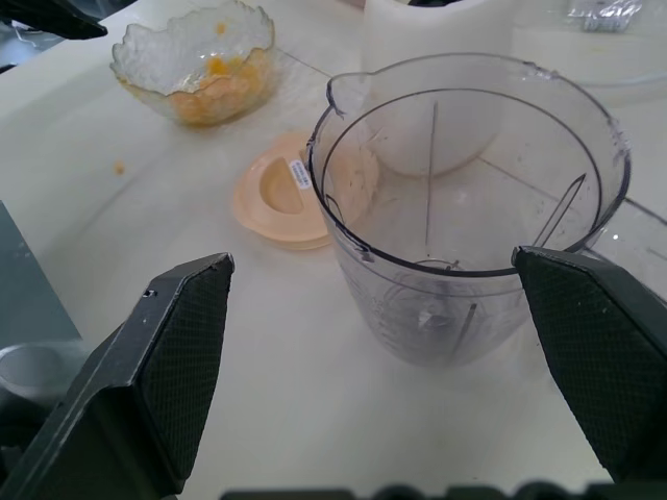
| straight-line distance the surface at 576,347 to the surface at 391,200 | 0.19 metres. |
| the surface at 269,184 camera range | 0.37 metres. |
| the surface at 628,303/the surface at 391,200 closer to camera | The surface at 628,303. |
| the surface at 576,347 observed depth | 0.08 metres. |
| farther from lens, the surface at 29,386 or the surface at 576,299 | The surface at 29,386. |
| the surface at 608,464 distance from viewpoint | 0.07 metres. |
